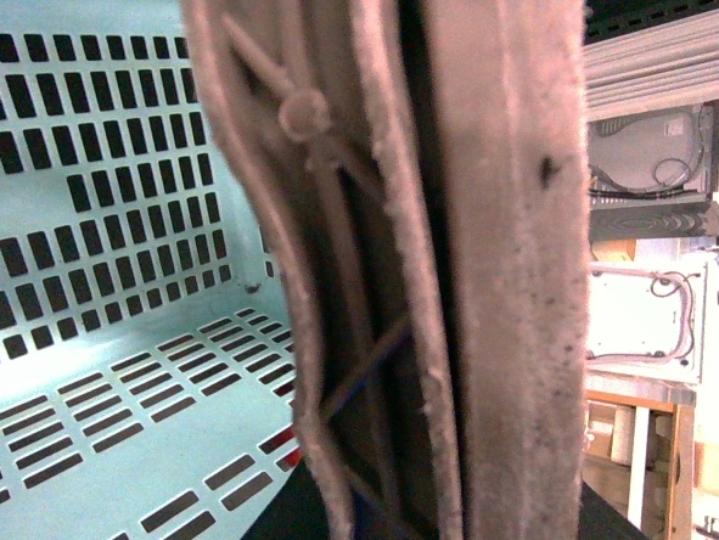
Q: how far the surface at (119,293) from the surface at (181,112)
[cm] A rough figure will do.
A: 12 centimeters.
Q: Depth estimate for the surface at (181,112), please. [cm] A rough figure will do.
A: 31 centimeters.
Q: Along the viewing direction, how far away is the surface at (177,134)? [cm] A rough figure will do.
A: 31 centimeters.
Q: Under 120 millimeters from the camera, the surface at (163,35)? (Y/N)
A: N.
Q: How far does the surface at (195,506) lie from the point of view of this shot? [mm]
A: 209 millimeters.
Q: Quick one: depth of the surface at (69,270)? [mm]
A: 286 millimeters.
